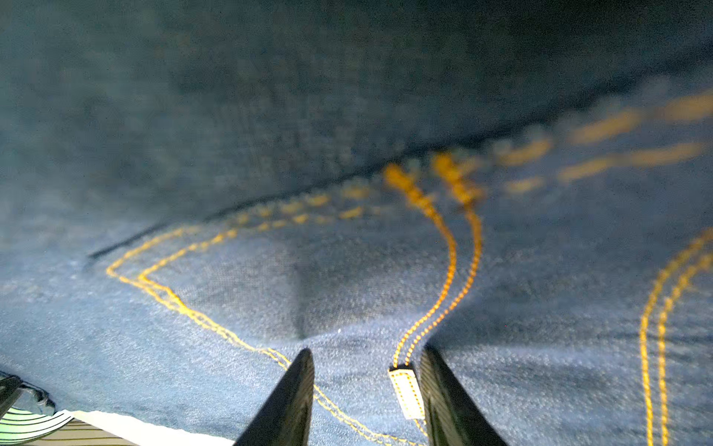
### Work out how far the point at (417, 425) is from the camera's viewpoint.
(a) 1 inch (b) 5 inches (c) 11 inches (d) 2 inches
b

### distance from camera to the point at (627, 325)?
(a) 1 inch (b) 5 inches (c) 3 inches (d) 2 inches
c

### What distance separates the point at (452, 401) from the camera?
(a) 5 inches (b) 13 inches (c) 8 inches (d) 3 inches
d

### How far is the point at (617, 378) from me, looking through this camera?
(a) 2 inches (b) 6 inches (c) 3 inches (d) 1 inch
c

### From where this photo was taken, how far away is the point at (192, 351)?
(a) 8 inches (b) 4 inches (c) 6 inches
c

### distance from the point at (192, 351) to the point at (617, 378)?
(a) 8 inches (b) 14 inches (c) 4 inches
a

